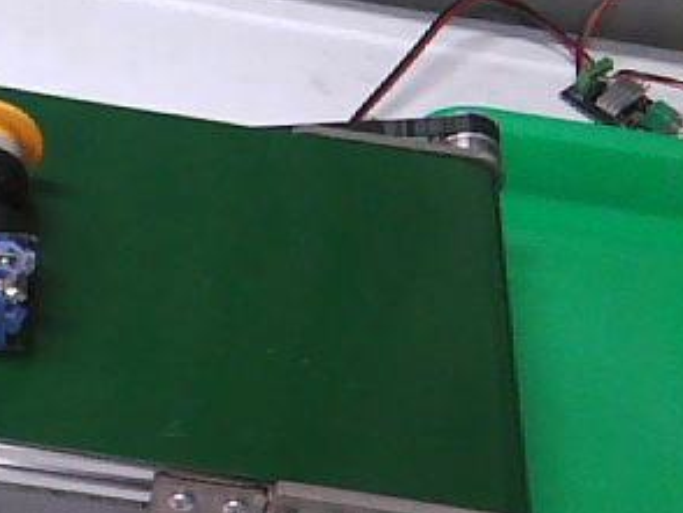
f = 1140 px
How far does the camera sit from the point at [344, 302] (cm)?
37.2

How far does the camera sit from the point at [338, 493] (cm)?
32.3

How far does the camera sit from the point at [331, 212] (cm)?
39.7

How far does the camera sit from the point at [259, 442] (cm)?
32.9

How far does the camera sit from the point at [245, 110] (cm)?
52.4

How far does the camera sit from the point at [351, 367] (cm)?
35.4

